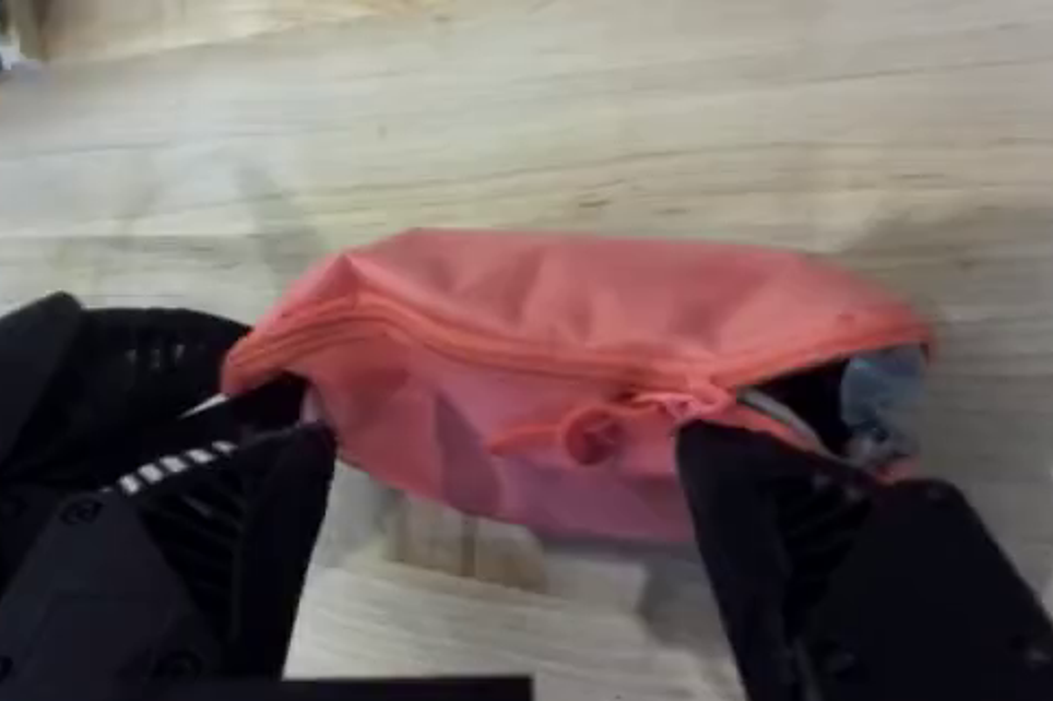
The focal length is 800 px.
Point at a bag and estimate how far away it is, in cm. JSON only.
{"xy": [582, 383], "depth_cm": 21.3}
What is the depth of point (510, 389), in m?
0.217
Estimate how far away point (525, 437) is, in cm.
22.0
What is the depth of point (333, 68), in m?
0.347
